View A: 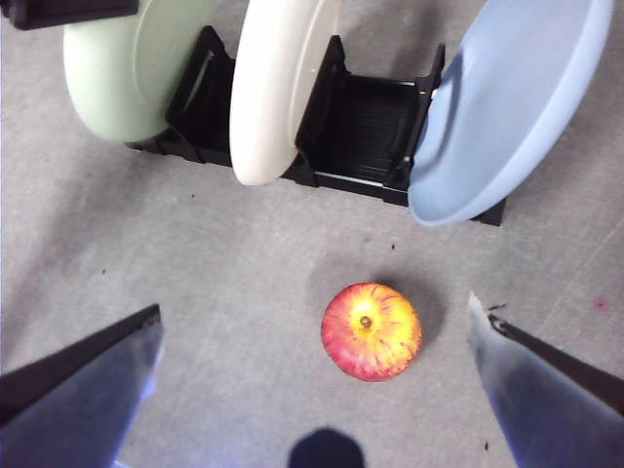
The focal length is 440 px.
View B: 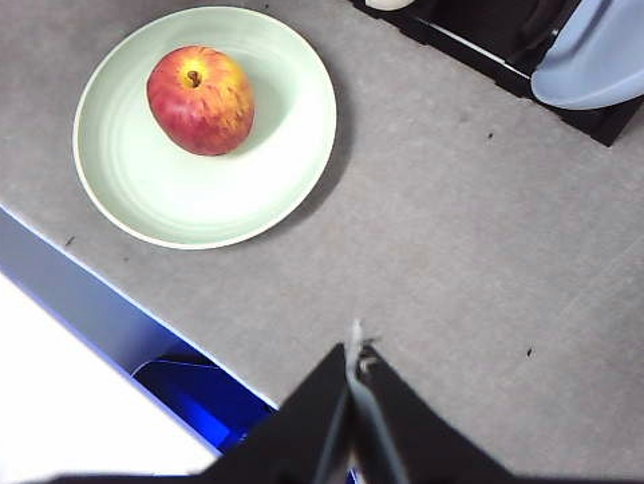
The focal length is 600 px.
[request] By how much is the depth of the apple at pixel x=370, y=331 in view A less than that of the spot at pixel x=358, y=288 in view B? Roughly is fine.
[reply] 13 centimeters
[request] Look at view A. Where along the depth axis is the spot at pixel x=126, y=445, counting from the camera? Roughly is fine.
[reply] 5 centimeters
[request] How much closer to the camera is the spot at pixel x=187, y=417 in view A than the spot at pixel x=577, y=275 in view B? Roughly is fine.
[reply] 37 centimeters
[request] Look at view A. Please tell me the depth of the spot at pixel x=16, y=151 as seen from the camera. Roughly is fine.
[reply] 56 centimeters
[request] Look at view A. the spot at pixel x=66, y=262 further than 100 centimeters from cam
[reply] no
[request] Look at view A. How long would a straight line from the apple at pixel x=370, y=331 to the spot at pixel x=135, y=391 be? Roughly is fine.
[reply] 22 centimeters
